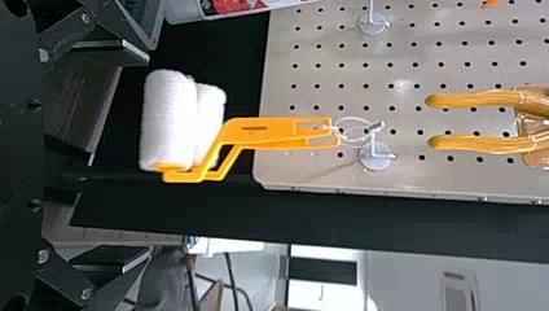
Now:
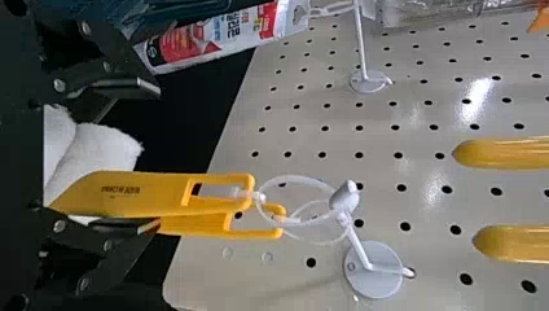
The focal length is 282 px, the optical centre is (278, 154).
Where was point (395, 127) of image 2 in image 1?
[390, 64]
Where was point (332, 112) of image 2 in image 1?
[345, 51]
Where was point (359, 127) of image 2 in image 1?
[365, 64]
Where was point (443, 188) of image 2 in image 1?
[416, 107]
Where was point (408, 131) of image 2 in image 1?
[398, 68]
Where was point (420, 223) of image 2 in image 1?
[401, 129]
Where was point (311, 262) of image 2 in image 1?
[340, 154]
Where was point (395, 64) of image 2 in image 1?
[393, 6]
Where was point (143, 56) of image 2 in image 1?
[197, 7]
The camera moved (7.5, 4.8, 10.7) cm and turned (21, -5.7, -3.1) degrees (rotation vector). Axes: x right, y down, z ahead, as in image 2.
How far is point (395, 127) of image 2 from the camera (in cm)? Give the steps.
In image 1: (390, 64)
Lens distortion: small
Without the rotation = (390, 64) rotated by (-21, 5.7, 3.1) degrees = (420, 176)
Disparity in y = 176 − 127 = 49 px
Pixels from centre = 176 − 154 = 22 px
Depth = (focal length × move down − pixels from centre × move ahead) / disparity = (282 × 4.8 − 22 × 10.7) / 49 = (1353.6 − 235.4) / 49 = 1118.2 / 49 = 22.8 cm
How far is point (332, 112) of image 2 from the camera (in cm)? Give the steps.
In image 1: (345, 51)
Lens distortion: small
Without the rotation = (345, 51) rotated by (-21, 5.7, 3.1) degrees = (373, 162)
Disparity in y = 162 − 112 = 50 px
Pixels from centre = 162 − 154 = 8 px
Depth = (focal length × move down − pixels from centre × move ahead) / disparity = (282 × 4.8 − 8 × 10.7) / 50 = (1353.6 − 85.6) / 50 = 1268 / 50 = 25.4 cm
